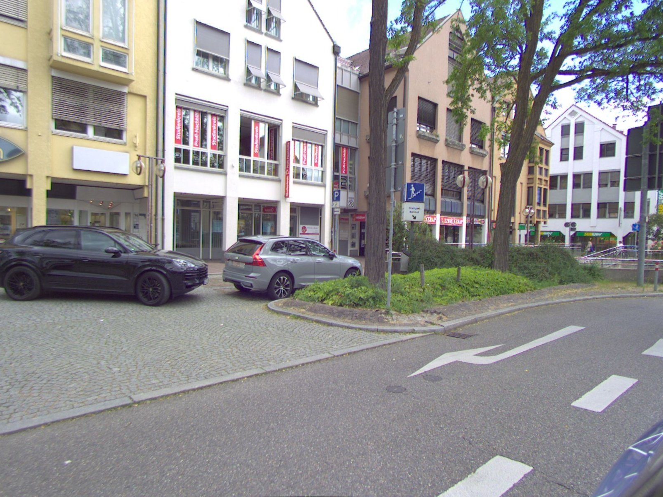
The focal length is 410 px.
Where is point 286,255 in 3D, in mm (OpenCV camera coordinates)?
(-1213, 181, 11065)

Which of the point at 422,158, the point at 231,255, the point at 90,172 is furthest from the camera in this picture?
the point at 422,158

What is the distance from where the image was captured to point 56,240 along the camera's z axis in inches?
378

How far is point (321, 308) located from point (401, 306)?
158 cm

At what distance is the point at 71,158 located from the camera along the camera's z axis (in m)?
14.6

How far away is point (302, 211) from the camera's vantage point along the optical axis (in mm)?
25315

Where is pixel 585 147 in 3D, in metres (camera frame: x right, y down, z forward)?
(29.10, -11.19, 48.62)

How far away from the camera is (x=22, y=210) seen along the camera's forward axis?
16.3 meters

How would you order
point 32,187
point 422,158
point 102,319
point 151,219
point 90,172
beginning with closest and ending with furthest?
point 102,319 → point 32,187 → point 90,172 → point 151,219 → point 422,158

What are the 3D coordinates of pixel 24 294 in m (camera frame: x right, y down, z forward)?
(-6.86, 0.99, 8.88)

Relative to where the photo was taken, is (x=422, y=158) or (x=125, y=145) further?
(x=422, y=158)

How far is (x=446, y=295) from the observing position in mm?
8877

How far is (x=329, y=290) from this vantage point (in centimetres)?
920

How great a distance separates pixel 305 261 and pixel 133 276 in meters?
4.43

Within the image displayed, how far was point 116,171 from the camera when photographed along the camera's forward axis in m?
15.5

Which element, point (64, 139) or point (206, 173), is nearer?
point (64, 139)

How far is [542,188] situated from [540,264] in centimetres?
2382

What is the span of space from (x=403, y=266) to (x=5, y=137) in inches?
577

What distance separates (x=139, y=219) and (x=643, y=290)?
64.2ft

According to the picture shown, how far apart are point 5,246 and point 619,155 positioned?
5490cm

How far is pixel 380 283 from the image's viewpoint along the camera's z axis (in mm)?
8560

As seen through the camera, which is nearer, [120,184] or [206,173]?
[120,184]

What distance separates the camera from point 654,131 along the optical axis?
15.2m
